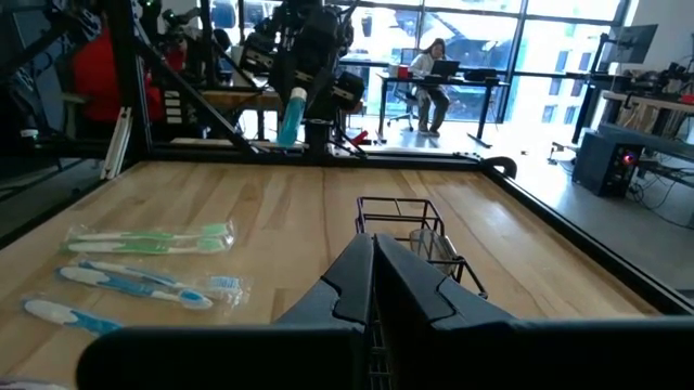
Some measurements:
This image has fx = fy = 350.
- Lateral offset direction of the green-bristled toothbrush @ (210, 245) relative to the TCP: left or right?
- left
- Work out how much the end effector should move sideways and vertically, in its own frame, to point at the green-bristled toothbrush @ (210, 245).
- 18 cm to the left / 16 cm down
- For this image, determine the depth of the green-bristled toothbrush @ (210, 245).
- 43 cm
